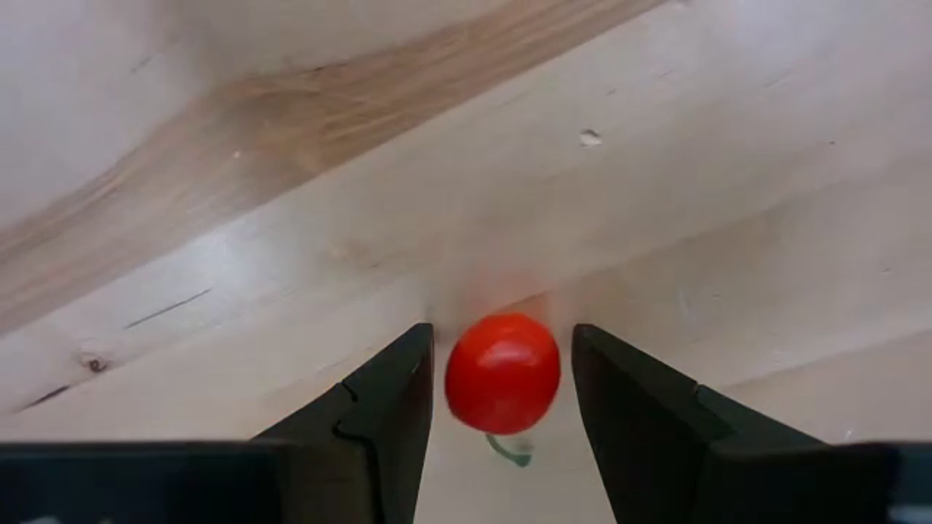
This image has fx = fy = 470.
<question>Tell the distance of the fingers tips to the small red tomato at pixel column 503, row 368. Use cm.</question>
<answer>1.6 cm</answer>
